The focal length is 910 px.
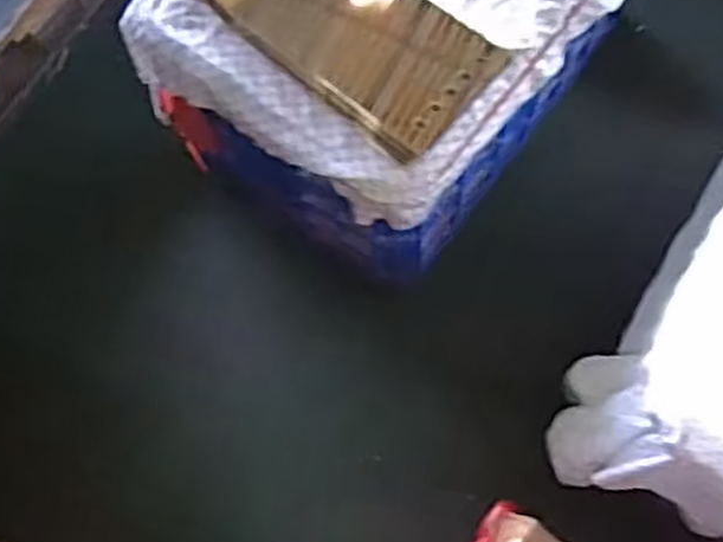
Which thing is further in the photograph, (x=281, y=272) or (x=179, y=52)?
(x=281, y=272)

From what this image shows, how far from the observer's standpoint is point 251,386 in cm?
138.8

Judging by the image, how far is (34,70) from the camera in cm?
136.7

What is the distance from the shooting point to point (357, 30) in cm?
95.9

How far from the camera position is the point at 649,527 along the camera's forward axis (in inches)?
49.13

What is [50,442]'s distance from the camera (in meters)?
1.338

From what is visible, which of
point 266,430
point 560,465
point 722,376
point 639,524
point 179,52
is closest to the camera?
point 722,376

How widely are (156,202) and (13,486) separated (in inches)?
17.36

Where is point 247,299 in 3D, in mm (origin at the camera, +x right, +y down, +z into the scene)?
(-169, 41, 1378)

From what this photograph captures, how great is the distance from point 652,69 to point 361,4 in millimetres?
586

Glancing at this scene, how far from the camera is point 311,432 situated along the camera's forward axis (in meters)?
1.382

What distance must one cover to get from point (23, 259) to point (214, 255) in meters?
0.266

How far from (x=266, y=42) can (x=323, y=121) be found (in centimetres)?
10.8

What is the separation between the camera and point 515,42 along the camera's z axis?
98.9 centimetres

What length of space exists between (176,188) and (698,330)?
760 mm

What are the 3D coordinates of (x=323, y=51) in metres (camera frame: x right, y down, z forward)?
(-0.041, -0.238, 0.972)

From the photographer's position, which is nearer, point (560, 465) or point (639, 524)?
point (560, 465)

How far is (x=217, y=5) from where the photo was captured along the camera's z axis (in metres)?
0.990

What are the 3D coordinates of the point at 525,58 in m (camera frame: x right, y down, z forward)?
(0.183, -0.236, 0.993)

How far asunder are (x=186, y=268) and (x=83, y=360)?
0.643 feet

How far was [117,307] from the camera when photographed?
4.430 ft

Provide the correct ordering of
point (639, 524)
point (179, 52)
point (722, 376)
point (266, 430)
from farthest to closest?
point (266, 430)
point (639, 524)
point (179, 52)
point (722, 376)
